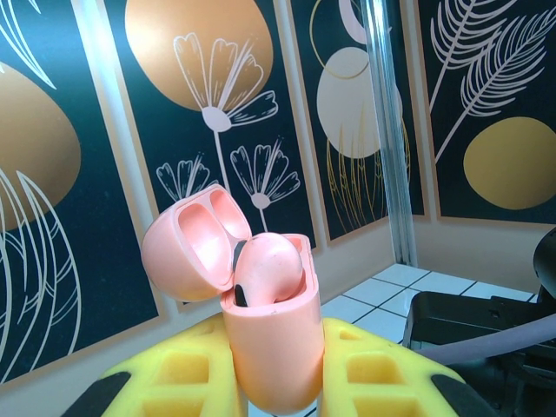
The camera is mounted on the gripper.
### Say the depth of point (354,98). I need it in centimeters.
79.5 cm.

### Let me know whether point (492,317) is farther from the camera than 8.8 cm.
Yes.

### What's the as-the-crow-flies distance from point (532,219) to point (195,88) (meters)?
0.673 m.

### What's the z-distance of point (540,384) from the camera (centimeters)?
18.8 cm.

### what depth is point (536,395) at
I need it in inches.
7.7 in.

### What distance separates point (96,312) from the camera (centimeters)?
51.1 cm.

